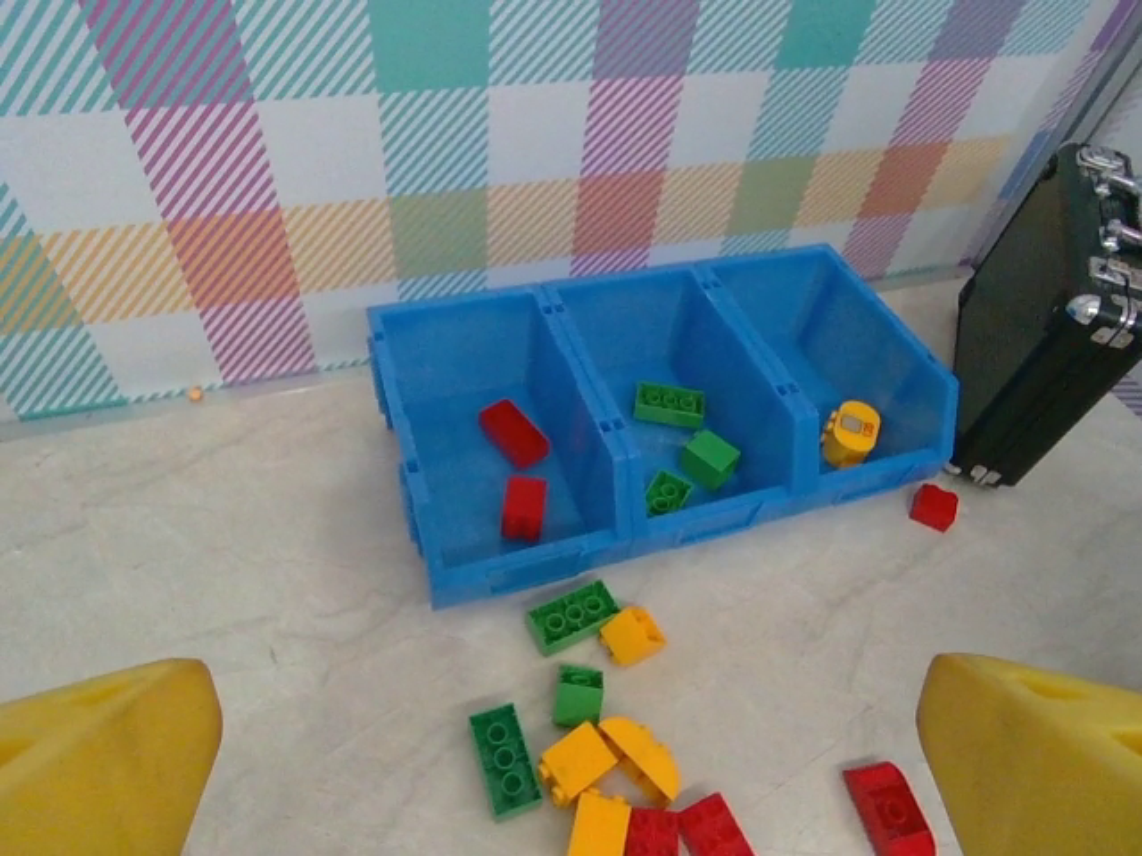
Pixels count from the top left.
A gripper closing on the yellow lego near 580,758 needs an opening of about 1.7 inches.
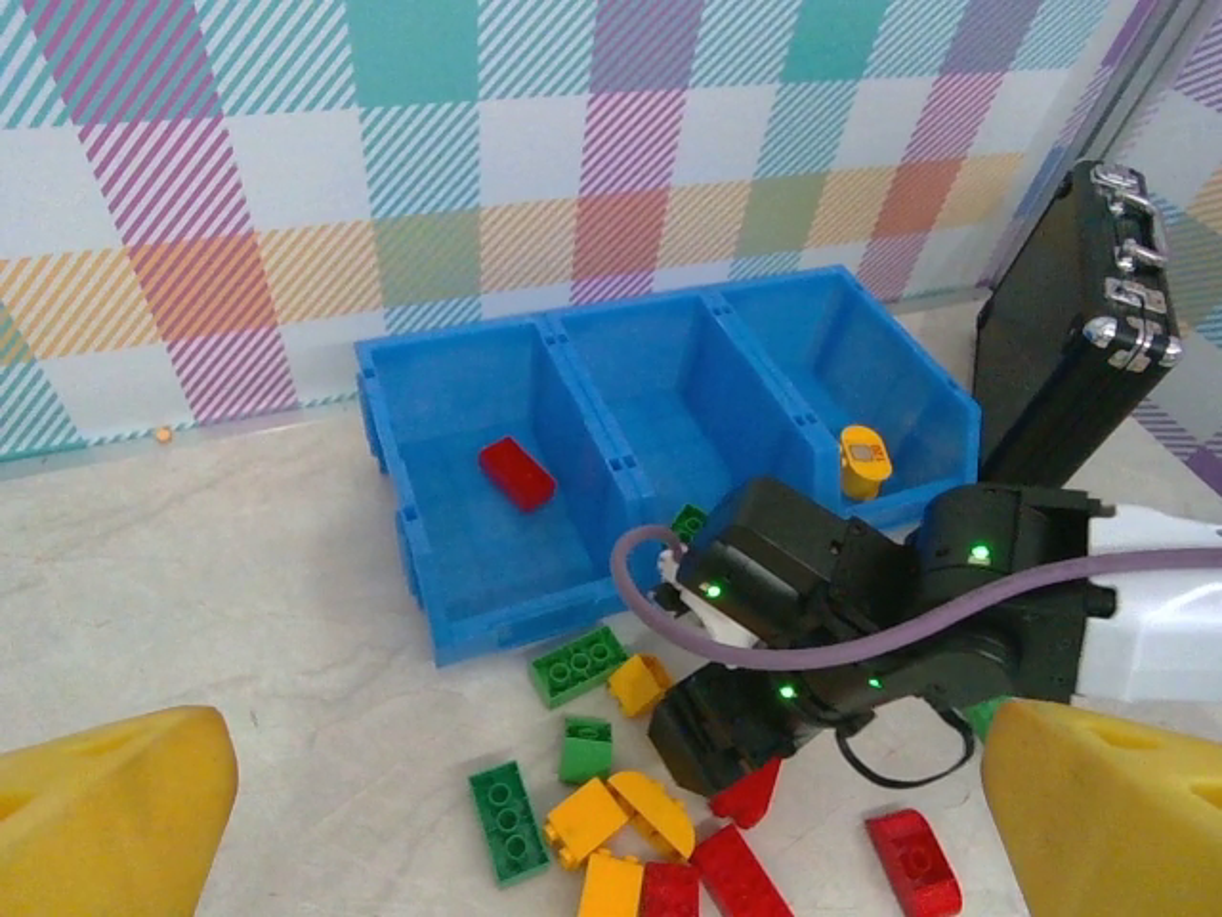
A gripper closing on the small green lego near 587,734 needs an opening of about 1.2 inches.
